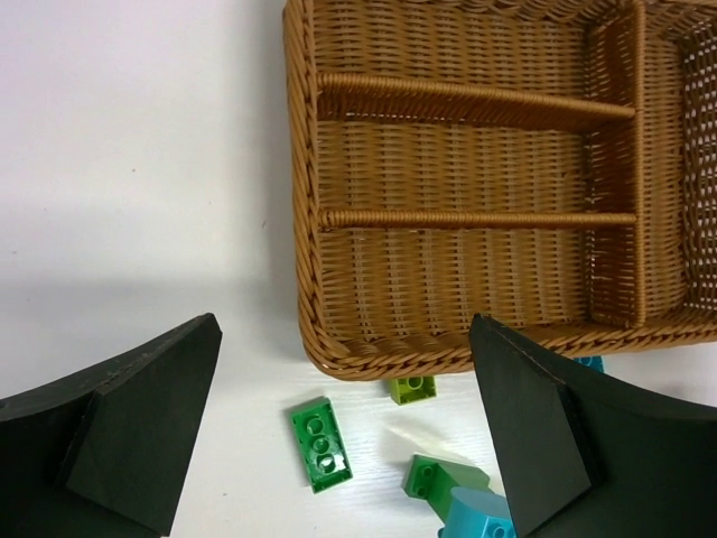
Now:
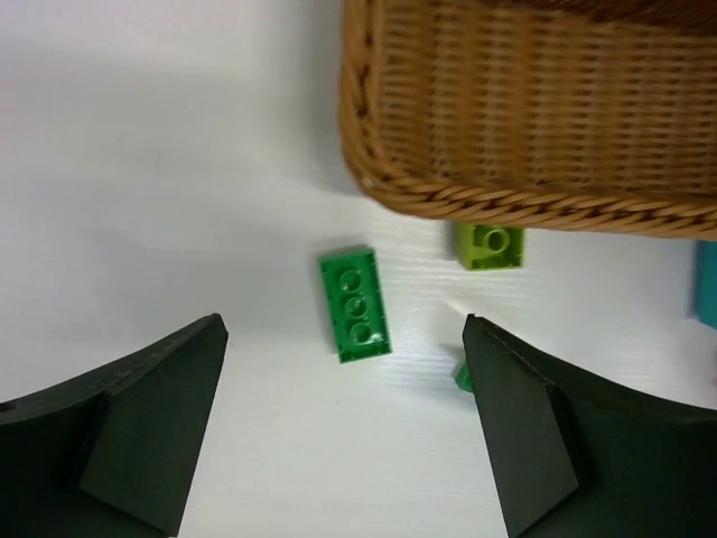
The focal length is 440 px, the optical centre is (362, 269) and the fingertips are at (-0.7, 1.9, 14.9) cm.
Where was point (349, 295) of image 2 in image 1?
[315, 437]
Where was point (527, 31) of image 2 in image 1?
[410, 241]
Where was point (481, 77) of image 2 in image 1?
[386, 273]
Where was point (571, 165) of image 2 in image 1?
[457, 318]
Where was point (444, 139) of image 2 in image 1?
[367, 316]
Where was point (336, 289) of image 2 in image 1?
[305, 434]
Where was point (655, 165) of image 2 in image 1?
[511, 310]
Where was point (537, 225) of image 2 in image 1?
[437, 373]
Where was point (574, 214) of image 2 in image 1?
[459, 361]
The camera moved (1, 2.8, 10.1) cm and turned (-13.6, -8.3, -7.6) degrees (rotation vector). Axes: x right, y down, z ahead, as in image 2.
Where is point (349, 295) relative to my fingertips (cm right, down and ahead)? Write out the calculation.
Same point in image 1: (315, 437)
Lens distortion: small
With the camera's turn undone = (315, 437) rotated by (13.6, 8.3, 7.6) degrees = (366, 322)
Parallax in y = 322 - 295 = 27 px
Pixels from centre = 322 - 269 = 53 px
Depth = (focal length × move down - pixels from centre × move ahead) / parallax = (440 × 2.8 - 53 × 10.1) / 27 = (1232 - 535.3) / 27 = 696.7 / 27 = 25.8 cm
Right of the camera = (x - centre x) × depth / focal length = (349 - 362) × 25.8 / 440 = -0.8 cm
Down from the camera = (y - centre y) × depth / focal length = (295 - 269) × 25.8 / 440 = 1.5 cm
Offset = (right, down, depth) - fingertips = (-0.8, 1.5, 25.8) - (-0.7, 1.9, 14.9) = (-0.1, -0.4, 10.9) cm
Is that point where the fingertips would close? no
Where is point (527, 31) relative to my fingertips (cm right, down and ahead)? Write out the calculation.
Same point in image 1: (410, 241)
Lens distortion: small
With the camera's turn undone = (410, 241) rotated by (13.6, 8.3, 7.6) degrees = (491, 142)
Parallax in y = 142 - 31 = 111 px
Pixels from centre = 142 - 269 = -127 px
Depth = (focal length × move down - pixels from centre × move ahead) / parallax = (440 × 2.8 - (-127) × 10.1) / 111 = (1232 - (-1282.7)) / 111 = 2514.7 / 111 = 22.7 cm
Right of the camera = (x - centre x) × depth / focal length = (527 - 362) × 22.7 / 440 = 8.5 cm
Down from the camera = (y - centre y) × depth / focal length = (31 - 269) × 22.7 / 440 = -12.3 cm
Offset = (right, down, depth) - fingertips = (8.5, -12.3, 22.7) - (-0.7, 1.9, 14.9) = (9.2, -14.2, 7.8) cm
Is that point where the fingertips would close? no
